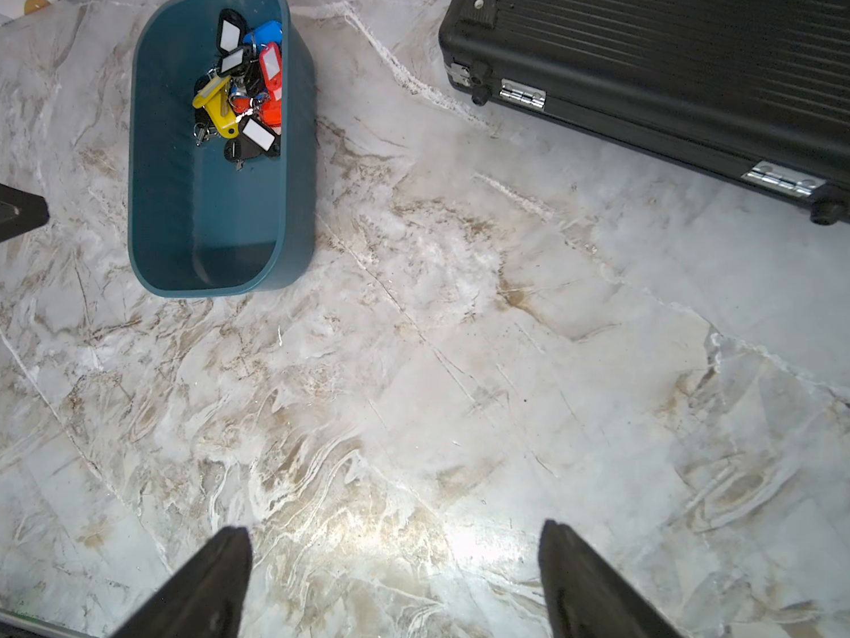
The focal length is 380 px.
The black ribbed case near (716,62) sideways from the fingers: how far (cm)? -> 17.4 to the right
Give the along-axis distance from the fingertip plane to the keys near (243,104). (Unit: cm) Number only. -> 35.6
Please report the distance between the lens and the black ribbed case near (716,62). (Unit: cm) Number only. -> 21.1
For alignment with the black ribbed case near (716,62), how much vertical motion in the tool frame does the gripper need (cm)? -> 11.5 up
What up/down adjustment of the end effector, in its own frame, centers it on the keys near (243,104) (cm)? -> 10.1 up
Checking alignment with the keys near (243,104): does the arm go left or right? -> left
